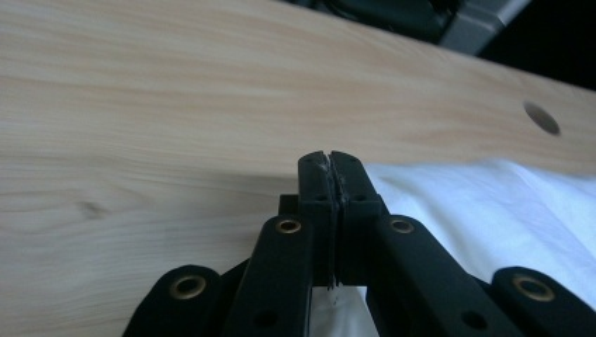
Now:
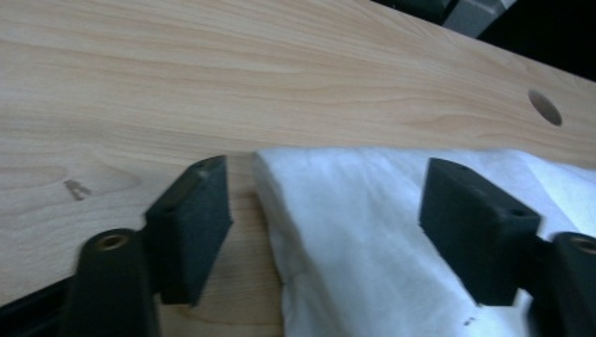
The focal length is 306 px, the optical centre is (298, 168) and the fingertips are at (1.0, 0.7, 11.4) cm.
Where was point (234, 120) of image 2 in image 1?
[236, 142]
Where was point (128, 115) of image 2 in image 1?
[139, 141]
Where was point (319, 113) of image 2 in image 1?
[317, 132]
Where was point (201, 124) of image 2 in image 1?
[206, 147]
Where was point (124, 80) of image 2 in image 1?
[135, 110]
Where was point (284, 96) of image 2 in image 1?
[283, 118]
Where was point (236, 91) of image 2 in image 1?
[238, 116]
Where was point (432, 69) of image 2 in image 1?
[426, 87]
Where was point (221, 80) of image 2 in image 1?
[223, 106]
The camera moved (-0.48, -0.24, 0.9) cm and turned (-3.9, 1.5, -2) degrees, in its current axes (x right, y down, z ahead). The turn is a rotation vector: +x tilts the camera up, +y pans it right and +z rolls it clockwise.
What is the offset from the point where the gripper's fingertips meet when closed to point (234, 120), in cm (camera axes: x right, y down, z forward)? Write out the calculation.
In image 1: (236, 142)
Lens distortion: small
With the camera's turn undone = (236, 142) rotated by (3.9, -1.5, 2) degrees = (228, 118)
Disparity in x = 228 − 234 = -6 px, too small to triangulate
Estimated depth ≈ 15.9 cm
Right of the camera = (x − centre x) × depth ÷ focal length = (234 − 298) × 15.9 ÷ 306 = -3.3 cm
Down from the camera = (y − centre y) × depth ÷ focal length = (120 − 168) × 15.9 ÷ 306 = -2.5 cm
Offset = (right, down, depth) − fingertips = (-3.3, -2.5, 15.9) − (1.0, 0.7, 11.4) = (-4.3, -3.2, 4.5) cm
Between the fingers? no
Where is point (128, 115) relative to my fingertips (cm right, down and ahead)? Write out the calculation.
In image 1: (139, 141)
Lens distortion: small
With the camera's turn undone = (139, 141) rotated by (3.9, -1.5, 2) degrees = (129, 113)
Disparity in y = 113 − 115 = -2 px, too small to triangulate
Estimated depth ≈ 13.7 cm
Right of the camera = (x − centre x) × depth ÷ focal length = (128 − 298) × 13.7 ÷ 306 = -7.6 cm
Down from the camera = (y − centre y) × depth ÷ focal length = (115 − 168) × 13.7 ÷ 306 = -2.4 cm
Offset = (right, down, depth) − fingertips = (-7.6, -2.4, 13.7) − (1.0, 0.7, 11.4) = (-8.6, -3.1, 2.3) cm
Between the fingers? no
